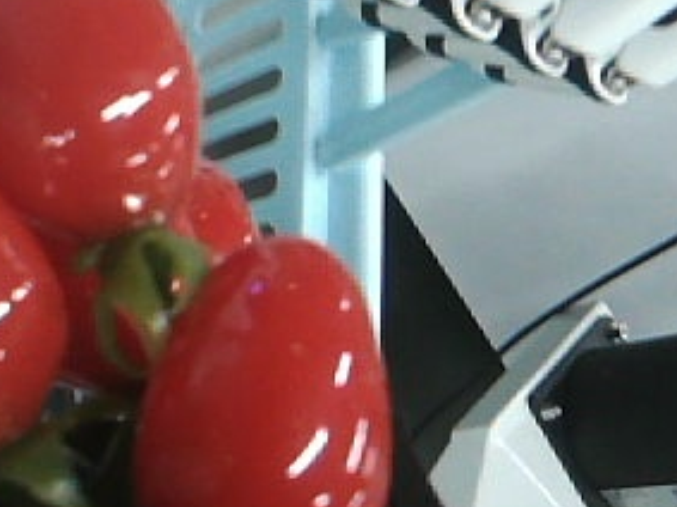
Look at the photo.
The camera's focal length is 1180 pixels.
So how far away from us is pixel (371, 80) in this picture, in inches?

14.1 in

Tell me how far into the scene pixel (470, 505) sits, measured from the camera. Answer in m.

0.505 m

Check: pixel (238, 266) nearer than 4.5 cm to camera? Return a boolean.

False

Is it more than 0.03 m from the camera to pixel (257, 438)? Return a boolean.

True

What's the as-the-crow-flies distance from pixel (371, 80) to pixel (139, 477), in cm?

28.6 cm

